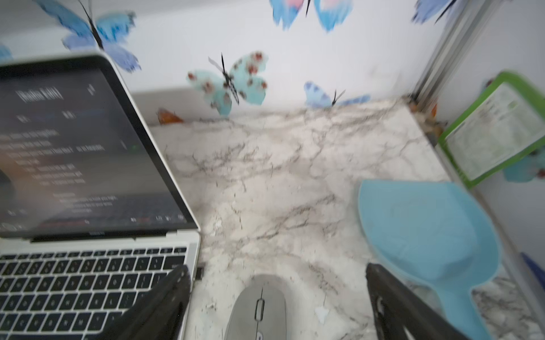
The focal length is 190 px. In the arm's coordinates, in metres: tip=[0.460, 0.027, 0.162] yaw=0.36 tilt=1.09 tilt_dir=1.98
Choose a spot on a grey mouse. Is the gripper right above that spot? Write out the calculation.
Grey mouse: pixel (260, 308)
Spot straight below the gripper: (290, 300)
Offset right in the image ≈ -0.032 m
Offset up in the image ≈ -0.008 m
Image right, in the arm's axes = (cos(yaw), sin(yaw)) = (cos(0.36), sin(0.36)) = (0.936, 0.352)
Image up, in the arm's axes = (-sin(yaw), cos(yaw)) = (-0.352, 0.936)
Move = offset right × image right + offset up × image up = -0.032 × (0.936, 0.352) + (-0.008) × (-0.352, 0.936) = (-0.027, -0.019) m
Target = tip + move = (0.460, 0.027) + (-0.027, -0.019) = (0.433, 0.008) m
Distance to move = √((-0.027)² + (-0.019)²) = 0.033 m
Lined up (within 0.02 m)? 0.033 ≥ 0.02, so no
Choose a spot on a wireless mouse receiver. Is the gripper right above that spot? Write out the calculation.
Wireless mouse receiver: pixel (200, 272)
Spot straight below the gripper: (290, 300)
Offset right in the image ≈ -0.110 m
Offset up in the image ≈ 0.025 m
Image right, in the arm's axes = (cos(yaw), sin(yaw)) = (cos(0.36), sin(0.36)) = (0.936, 0.352)
Image up, in the arm's axes = (-sin(yaw), cos(yaw)) = (-0.352, 0.936)
Move = offset right × image right + offset up × image up = -0.110 × (0.936, 0.352) + 0.025 × (-0.352, 0.936) = (-0.112, -0.015) m
Target = tip + move = (0.460, 0.027) + (-0.112, -0.015) = (0.348, 0.012) m
Distance to move = √((-0.112)² + (-0.015)²) = 0.113 m
Lined up (within 0.02 m)? 0.113 ≥ 0.02, so no
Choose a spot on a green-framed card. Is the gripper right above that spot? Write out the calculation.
Green-framed card: pixel (495, 129)
Spot straight below the gripper: (290, 300)
Offset right in the image ≈ 0.305 m
Offset up in the image ≈ 0.195 m
Image right, in the arm's axes = (cos(yaw), sin(yaw)) = (cos(0.36), sin(0.36)) = (0.936, 0.352)
Image up, in the arm's axes = (-sin(yaw), cos(yaw)) = (-0.352, 0.936)
Move = offset right × image right + offset up × image up = 0.305 × (0.936, 0.352) + 0.195 × (-0.352, 0.936) = (0.217, 0.290) m
Target = tip + move = (0.460, 0.027) + (0.217, 0.290) = (0.677, 0.317) m
Distance to move = √(0.217² + 0.290²) = 0.362 m
Lined up (within 0.02 m)? 0.362 ≥ 0.02, so no
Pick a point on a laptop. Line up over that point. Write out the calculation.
Laptop: pixel (88, 279)
Spot straight below the gripper: (290, 300)
Offset right in the image ≈ -0.254 m
Offset up in the image ≈ 0.018 m
Image right, in the arm's axes = (cos(yaw), sin(yaw)) = (cos(0.36), sin(0.36)) = (0.936, 0.352)
Image up, in the arm's axes = (-sin(yaw), cos(yaw)) = (-0.352, 0.936)
Move = offset right × image right + offset up × image up = -0.254 × (0.936, 0.352) + 0.018 × (-0.352, 0.936) = (-0.244, -0.073) m
Target = tip + move = (0.460, 0.027) + (-0.244, -0.073) = (0.216, -0.046) m
Distance to move = √((-0.244)² + (-0.073)²) = 0.255 m
Lined up before the move (within 0.02 m)? 0.255 ≥ 0.02, so no
